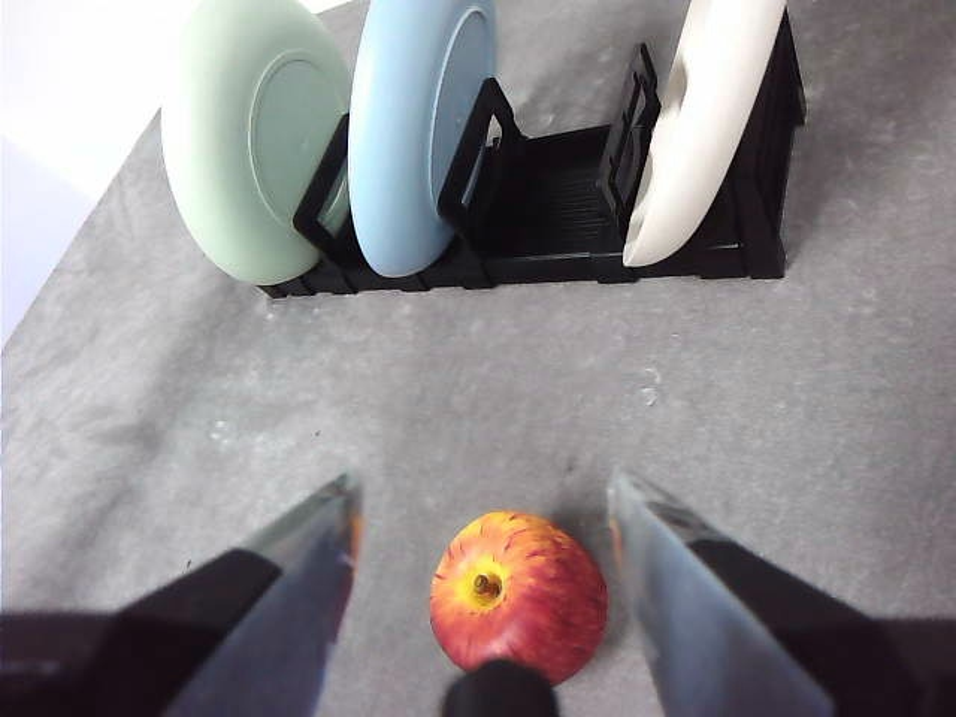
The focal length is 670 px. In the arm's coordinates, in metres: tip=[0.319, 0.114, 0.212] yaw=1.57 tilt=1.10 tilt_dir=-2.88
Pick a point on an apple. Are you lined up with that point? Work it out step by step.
Apple: pixel (519, 593)
Going straight down, the gripper lands at: (700, 693)
Gap right in the image ≈ -0.051 m
Gap up in the image ≈ 0.027 m
Image right, in the arm's axes = (cos(yaw), sin(yaw)) = (cos(1.57), sin(1.57)) = (0.001, 1.000)
Image up, in the arm's axes = (-sin(yaw), cos(yaw)) = (-1.000, 0.001)
Move = gap right × image right + gap up × image up = -0.051 × (0.001, 1.000) + 0.027 × (-1.000, 0.001) = (-0.027, -0.051) m
New position = tip + move = (0.319, 0.114) + (-0.027, -0.051) = (0.292, 0.063) m
Distance to move = √((-0.027)² + (-0.051)²) = 0.058 m
Lined up (within 0.02 m)? 0.058 ≥ 0.02, so no
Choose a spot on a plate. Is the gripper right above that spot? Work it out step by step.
Plate: pixel (257, 93)
Going straight down, the gripper lands at: (700, 693)
Gap right in the image ≈ -0.173 m
Gap up in the image ≈ 0.313 m
Image right, in the arm's axes = (cos(yaw), sin(yaw)) = (cos(1.57), sin(1.57)) = (0.001, 1.000)
Image up, in the arm's axes = (-sin(yaw), cos(yaw)) = (-1.000, 0.001)
Move = gap right × image right + gap up × image up = -0.173 × (0.001, 1.000) + 0.313 × (-1.000, 0.001) = (-0.313, -0.173) m
New position = tip + move = (0.319, 0.114) + (-0.313, -0.173) = (0.006, -0.059) m
Distance to move = √((-0.313)² + (-0.173)²) = 0.358 m
Lined up (within 0.02 m)? 0.358 ≥ 0.02, so no
